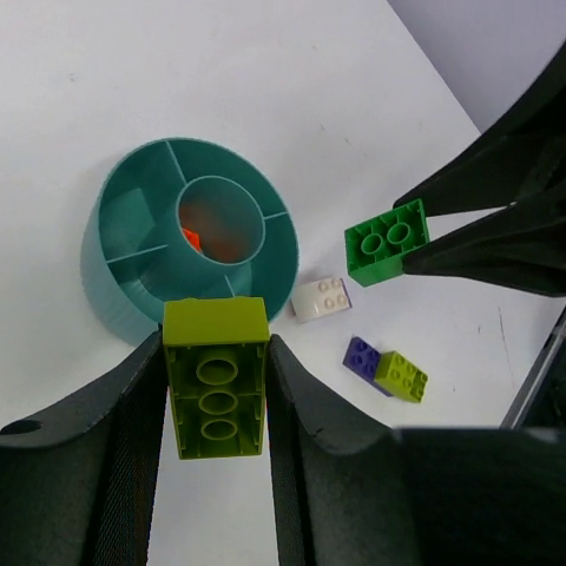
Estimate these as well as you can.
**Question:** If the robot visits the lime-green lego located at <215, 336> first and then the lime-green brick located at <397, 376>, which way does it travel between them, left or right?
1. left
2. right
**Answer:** 2

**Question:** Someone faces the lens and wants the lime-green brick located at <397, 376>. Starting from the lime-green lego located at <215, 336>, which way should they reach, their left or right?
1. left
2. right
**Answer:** 1

